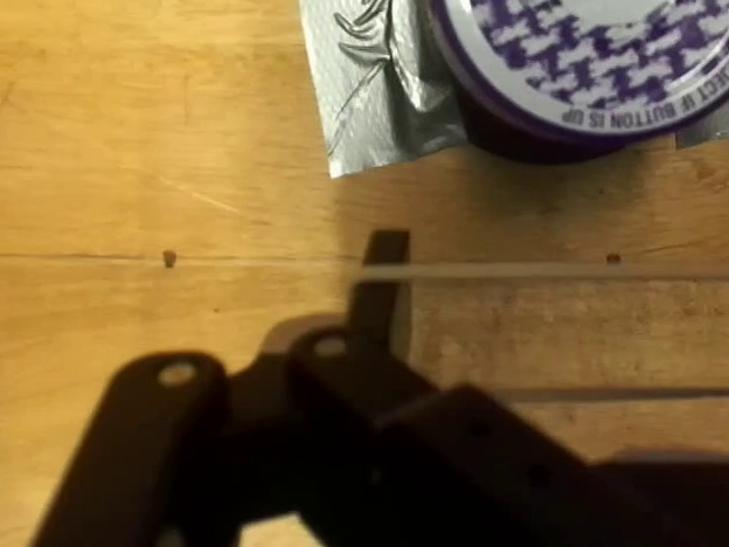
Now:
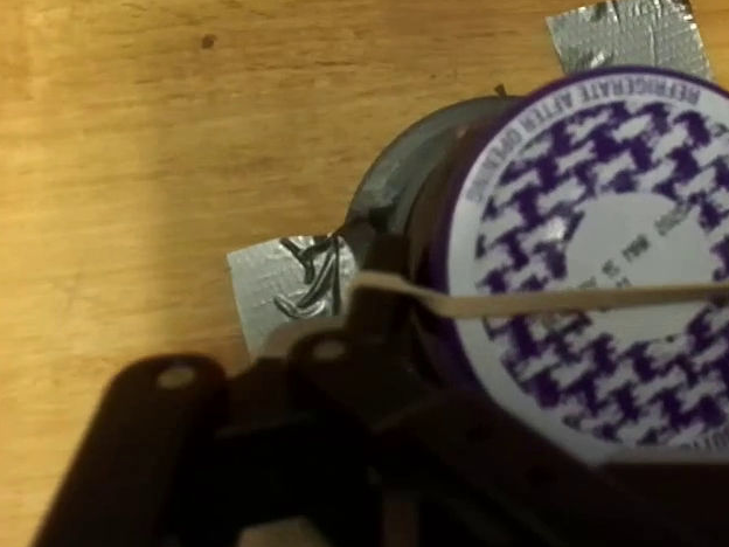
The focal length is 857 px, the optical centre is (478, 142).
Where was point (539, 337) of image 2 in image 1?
[514, 11]
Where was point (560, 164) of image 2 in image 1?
out of view
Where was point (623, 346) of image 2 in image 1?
[586, 27]
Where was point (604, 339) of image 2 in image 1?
[570, 19]
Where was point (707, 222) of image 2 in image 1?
out of view
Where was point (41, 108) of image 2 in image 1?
out of view
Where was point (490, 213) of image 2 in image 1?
out of view
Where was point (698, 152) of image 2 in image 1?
out of view
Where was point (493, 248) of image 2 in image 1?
out of view
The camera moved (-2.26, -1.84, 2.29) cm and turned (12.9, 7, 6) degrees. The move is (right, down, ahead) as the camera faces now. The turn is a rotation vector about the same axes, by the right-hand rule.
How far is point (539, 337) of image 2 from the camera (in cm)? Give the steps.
In image 1: (514, 11)
Lens distortion: small
Corrected for the turn = (514, 11) rotated by (-12.9, -7, -6) degrees = (405, 207)
Disparity in x = 405 - 539 = -134 px
Pixels from centre = 405 - 478 = -73 px
Depth = (focal length × move right - pixels from centre × move ahead) / disparity = (857 × (-2.26) - (-73) × 2.29) / (-134) = (-1936.82 - (-167.17)) / (-134) = -1769.65 / (-134) = 13.2 cm
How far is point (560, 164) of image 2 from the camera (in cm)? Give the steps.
In image 1: out of view, so can't triangulate
Estimated depth ≈ 13.6 cm
